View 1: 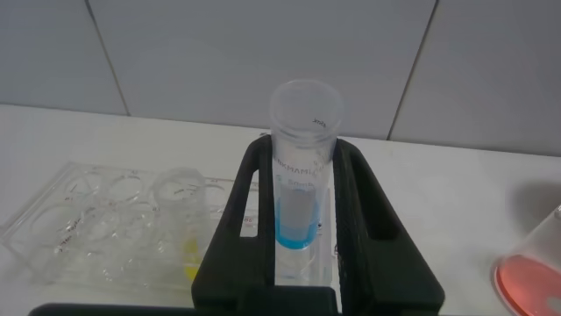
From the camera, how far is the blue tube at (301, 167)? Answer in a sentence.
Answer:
Relative to the camera, the blue tube at (301, 167) sits at a depth of 12.1 cm.
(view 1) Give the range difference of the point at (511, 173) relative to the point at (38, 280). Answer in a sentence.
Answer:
The depth offset of the point at (511, 173) relative to the point at (38, 280) is 11.7 cm.
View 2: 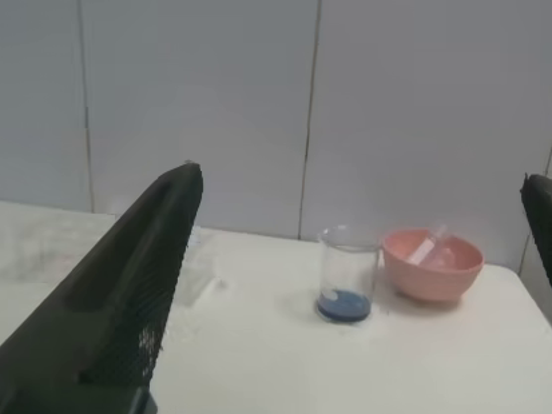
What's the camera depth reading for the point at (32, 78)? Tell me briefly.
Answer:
The depth at the point at (32, 78) is 80.8 cm.
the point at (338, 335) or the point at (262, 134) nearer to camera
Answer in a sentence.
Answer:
From the camera's viewpoint, the closer of the point at (338, 335) and the point at (262, 134) is the point at (338, 335).
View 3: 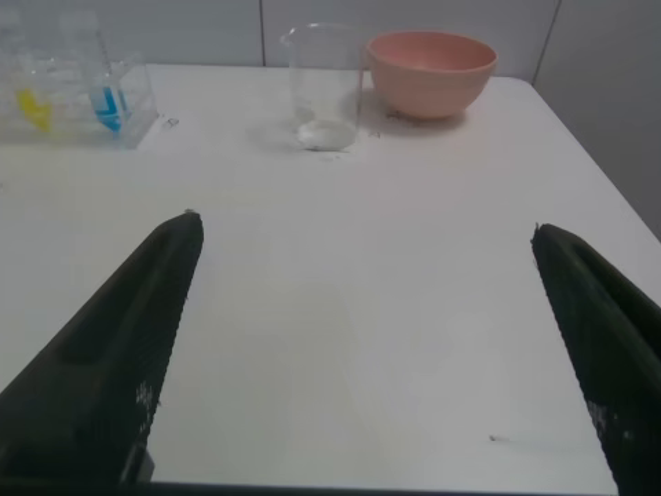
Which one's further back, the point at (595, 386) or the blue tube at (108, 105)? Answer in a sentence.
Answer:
Given the point at (595, 386) and the blue tube at (108, 105), the farther one from the lens is the blue tube at (108, 105).
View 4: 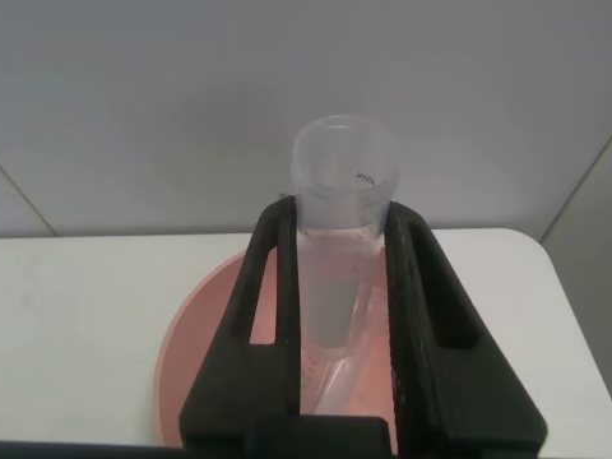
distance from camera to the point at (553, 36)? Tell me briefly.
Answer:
The point at (553, 36) sits 21.2 cm from the camera.
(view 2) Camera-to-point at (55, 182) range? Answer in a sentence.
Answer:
The estimated depth of the point at (55, 182) from the camera is 87.0 cm.
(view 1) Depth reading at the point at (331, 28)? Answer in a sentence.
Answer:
The distance between the lens and the point at (331, 28) is 32.7 cm.
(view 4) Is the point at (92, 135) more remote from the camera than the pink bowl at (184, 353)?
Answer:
Yes.
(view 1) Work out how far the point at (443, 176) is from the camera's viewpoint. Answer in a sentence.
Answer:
The picture puts the point at (443, 176) at a depth of 36.3 cm.
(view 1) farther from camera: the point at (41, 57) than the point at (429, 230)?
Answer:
Yes.
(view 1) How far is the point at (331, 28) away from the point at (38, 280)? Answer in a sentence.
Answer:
The direct distance between the point at (331, 28) and the point at (38, 280) works out to 38.8 cm.
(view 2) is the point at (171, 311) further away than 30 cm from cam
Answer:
Yes.
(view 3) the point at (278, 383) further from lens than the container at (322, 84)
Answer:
No.
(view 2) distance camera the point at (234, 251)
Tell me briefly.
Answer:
The depth at the point at (234, 251) is 74.5 cm.
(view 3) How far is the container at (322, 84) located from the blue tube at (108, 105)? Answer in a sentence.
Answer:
Between the container at (322, 84) and the blue tube at (108, 105), the distance is 21.5 cm.
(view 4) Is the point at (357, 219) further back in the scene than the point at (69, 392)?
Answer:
No.
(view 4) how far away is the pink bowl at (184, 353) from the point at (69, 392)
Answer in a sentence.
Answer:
Measured point to point, the point at (69, 392) and the pink bowl at (184, 353) are 11.2 cm apart.
